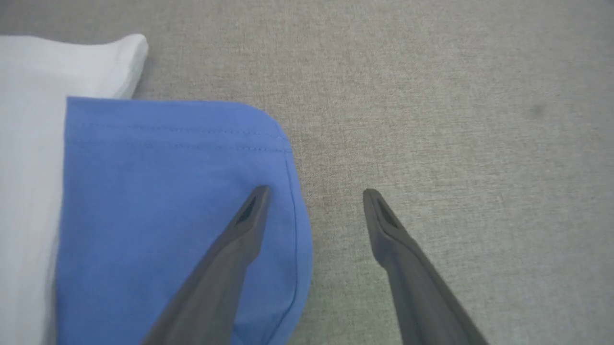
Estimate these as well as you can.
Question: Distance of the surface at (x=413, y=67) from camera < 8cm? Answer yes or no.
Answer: No.

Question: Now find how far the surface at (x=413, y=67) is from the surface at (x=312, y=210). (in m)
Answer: 0.106m.

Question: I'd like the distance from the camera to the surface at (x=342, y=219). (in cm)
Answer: 11.5cm.

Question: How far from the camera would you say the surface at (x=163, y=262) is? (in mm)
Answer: 104mm.

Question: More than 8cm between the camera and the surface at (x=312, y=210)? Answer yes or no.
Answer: Yes.

